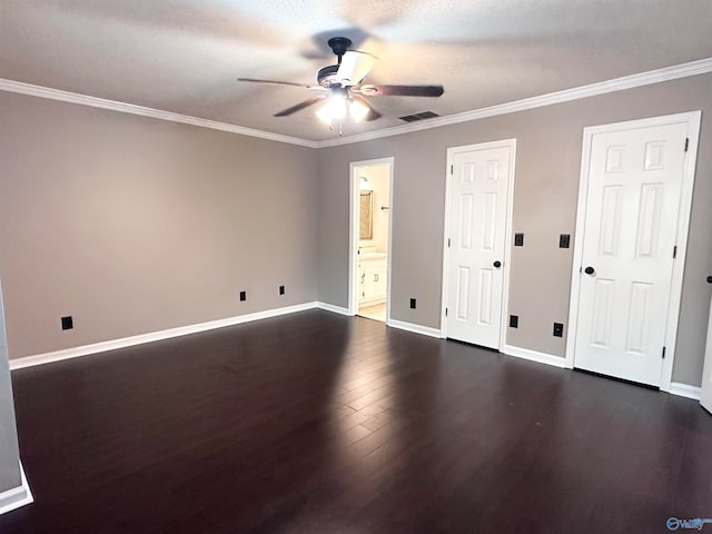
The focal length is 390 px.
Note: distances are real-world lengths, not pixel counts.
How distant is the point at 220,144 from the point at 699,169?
4.54 meters

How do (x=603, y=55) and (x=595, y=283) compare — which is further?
(x=595, y=283)

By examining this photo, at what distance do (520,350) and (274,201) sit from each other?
11.6 feet

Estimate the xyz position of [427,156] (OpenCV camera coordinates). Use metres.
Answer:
(0.82, -1.27, 4.41)

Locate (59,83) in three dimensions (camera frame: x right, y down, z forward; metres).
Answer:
(-2.47, -1.52, 3.21)

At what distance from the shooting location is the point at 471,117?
3.98 m

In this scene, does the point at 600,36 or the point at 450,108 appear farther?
the point at 450,108

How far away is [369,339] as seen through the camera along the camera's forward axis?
4.38m

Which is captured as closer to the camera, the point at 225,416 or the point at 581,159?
the point at 225,416

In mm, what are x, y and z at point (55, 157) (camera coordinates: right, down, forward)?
(-2714, -988, 3479)

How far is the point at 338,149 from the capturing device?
541 cm

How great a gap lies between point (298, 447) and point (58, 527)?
114 cm

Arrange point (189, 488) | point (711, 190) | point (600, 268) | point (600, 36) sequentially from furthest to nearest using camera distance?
point (600, 268) > point (711, 190) > point (600, 36) > point (189, 488)

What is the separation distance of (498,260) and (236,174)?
3.25 m

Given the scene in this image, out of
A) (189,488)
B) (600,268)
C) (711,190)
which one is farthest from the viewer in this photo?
(600,268)

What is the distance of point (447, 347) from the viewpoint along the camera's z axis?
414cm

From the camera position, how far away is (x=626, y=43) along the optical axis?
2398mm

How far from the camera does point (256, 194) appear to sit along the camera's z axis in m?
5.03

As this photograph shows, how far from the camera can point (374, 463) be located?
7.06 ft

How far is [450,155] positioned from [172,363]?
351cm

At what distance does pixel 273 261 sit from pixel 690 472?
452cm

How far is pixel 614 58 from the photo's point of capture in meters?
2.62

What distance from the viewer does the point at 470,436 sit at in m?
2.43
